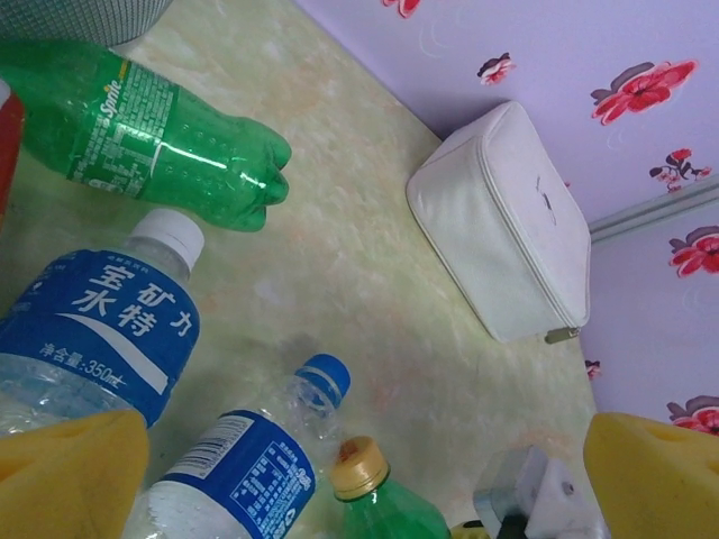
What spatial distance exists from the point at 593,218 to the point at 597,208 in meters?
0.03

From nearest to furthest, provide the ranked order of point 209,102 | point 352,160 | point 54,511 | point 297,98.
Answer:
1. point 54,511
2. point 209,102
3. point 297,98
4. point 352,160

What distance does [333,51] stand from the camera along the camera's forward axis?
17.79 inches

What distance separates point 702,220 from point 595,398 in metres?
0.35

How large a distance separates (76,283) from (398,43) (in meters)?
0.47

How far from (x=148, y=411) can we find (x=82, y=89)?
0.13 m

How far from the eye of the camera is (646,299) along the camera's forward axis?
0.75 metres

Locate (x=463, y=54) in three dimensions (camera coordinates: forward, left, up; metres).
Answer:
(0.520, -0.123, 0.255)

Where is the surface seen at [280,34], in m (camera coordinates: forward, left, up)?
(0.392, 0.071, 0.210)

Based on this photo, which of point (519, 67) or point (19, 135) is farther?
point (519, 67)

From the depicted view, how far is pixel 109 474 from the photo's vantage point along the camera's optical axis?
0.08 meters

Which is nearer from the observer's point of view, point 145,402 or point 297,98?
point 145,402

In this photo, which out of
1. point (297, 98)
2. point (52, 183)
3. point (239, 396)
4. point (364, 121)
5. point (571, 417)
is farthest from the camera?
point (571, 417)

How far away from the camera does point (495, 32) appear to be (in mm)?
496

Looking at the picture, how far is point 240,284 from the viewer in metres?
0.27

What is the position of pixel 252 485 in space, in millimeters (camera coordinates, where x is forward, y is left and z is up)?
(172, 42, -85)

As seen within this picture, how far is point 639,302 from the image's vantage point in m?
0.76

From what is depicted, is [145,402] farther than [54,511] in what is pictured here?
Yes

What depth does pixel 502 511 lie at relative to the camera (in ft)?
0.58

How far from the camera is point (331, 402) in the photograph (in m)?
0.24

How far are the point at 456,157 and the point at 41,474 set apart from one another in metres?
0.42

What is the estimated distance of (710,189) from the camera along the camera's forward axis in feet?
2.36

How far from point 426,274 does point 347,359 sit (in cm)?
15.5
